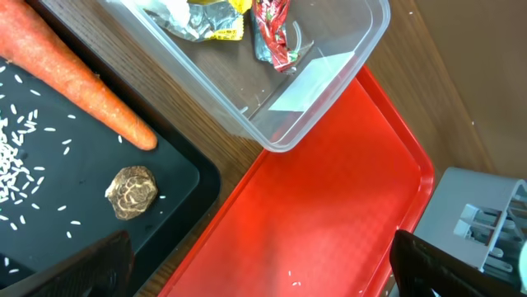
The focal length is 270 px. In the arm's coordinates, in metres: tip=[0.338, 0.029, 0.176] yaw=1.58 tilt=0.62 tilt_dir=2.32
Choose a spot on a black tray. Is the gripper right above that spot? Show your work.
Black tray: at (169, 161)
Spot straight below the gripper: (173, 173)
Error right in the picture ≈ -0.004 m
Error up in the picture ≈ 0.013 m
Picture right, in the arm's axes = (cos(yaw), sin(yaw)) = (cos(1.58), sin(1.58)) = (-0.009, 1.000)
Picture up, in the arm's axes = (-sin(yaw), cos(yaw)) = (-1.000, -0.009)
Move = error right × picture right + error up × picture up = -0.004 × (-0.009, 1.000) + 0.013 × (-1.000, -0.009) = (-0.013, -0.004) m
Goal = tip + move = (0.338, 0.029) + (-0.013, -0.004) = (0.325, 0.025) m
Length of the move = √((-0.013)² + (-0.004)²) = 0.014 m
Lined up (within 0.02 m)? 0.014 < 0.02, so yes
